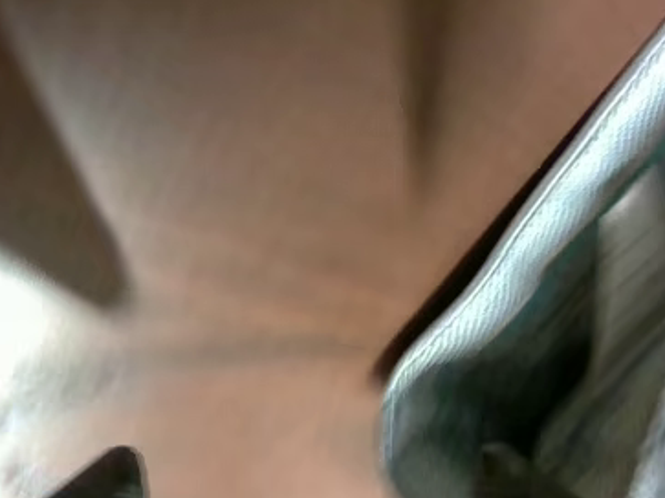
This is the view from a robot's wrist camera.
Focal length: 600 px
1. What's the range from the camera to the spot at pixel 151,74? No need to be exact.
0.08m
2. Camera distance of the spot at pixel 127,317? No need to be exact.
0.10m
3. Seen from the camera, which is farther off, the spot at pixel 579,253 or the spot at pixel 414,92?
The spot at pixel 579,253
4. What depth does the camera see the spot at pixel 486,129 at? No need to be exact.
0.12m
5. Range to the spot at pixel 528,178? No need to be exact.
0.13m
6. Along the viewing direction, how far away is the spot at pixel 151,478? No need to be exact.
0.14m
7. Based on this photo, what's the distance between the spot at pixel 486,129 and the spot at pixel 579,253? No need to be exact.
0.05m
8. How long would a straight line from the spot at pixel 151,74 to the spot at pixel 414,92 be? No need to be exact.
0.05m
